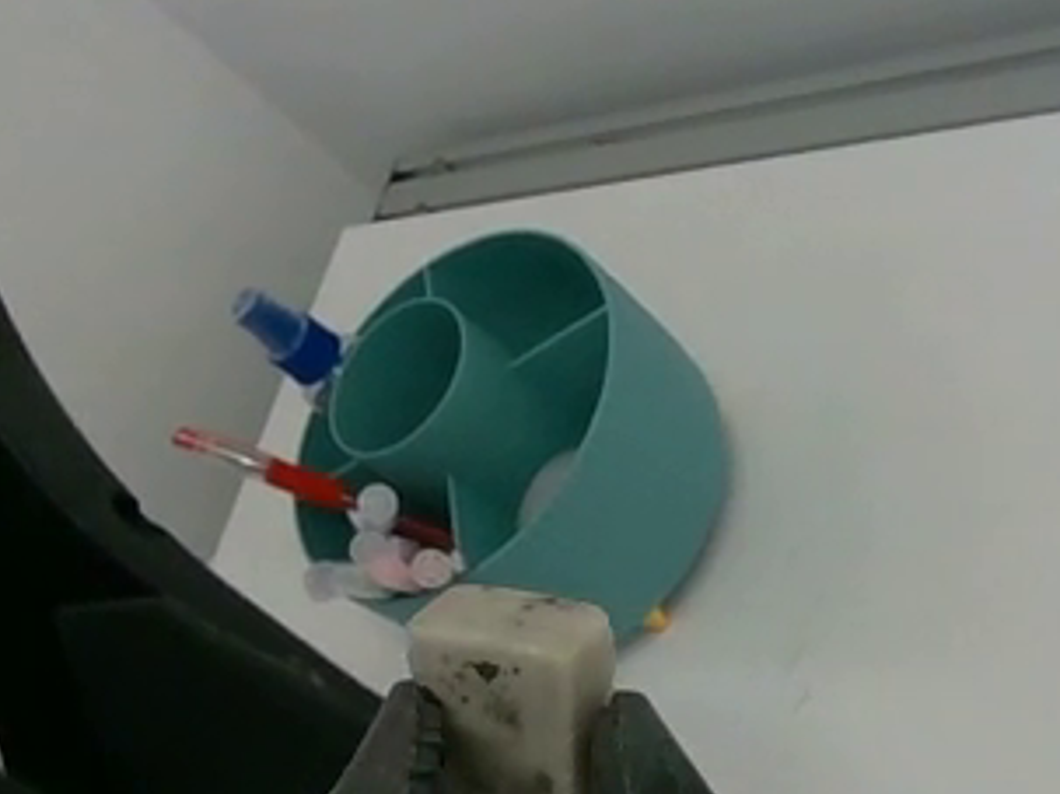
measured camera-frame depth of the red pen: 500 mm
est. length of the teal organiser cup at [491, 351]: 142 mm
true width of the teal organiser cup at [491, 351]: 98 mm
